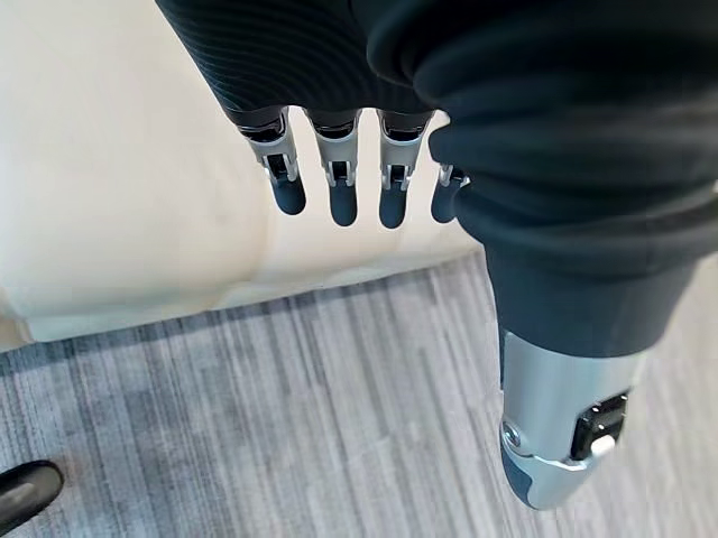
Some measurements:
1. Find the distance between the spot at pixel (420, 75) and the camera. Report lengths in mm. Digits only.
55
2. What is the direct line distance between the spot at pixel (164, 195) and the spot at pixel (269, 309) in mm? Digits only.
465
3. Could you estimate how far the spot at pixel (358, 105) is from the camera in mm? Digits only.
88
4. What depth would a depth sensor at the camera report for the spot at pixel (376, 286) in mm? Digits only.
931
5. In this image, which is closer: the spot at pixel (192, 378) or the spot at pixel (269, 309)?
spot at pixel (192, 378)
